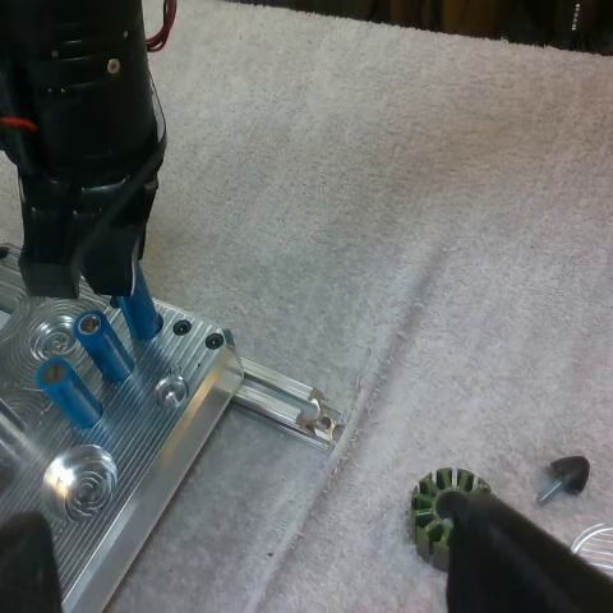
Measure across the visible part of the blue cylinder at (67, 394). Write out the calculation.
Actual size ≈ 1.7 cm
Opposite edges: (56, 404), (82, 382)
Apparent size = √((82 - 56)² + (404 - 382)²) = 34 px
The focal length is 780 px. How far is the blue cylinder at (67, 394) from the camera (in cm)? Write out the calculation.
Depth = focal length · actual size / apparent size = 780 · 1.7 / 34 = 39.0 cm
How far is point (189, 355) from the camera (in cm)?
42.6
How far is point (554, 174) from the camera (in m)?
0.511
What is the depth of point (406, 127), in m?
0.561
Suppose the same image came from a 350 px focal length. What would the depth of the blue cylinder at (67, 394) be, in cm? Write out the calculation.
Depth = focal length · actual size / apparent size = 350 · 1.7 / 34 = 17.5 cm
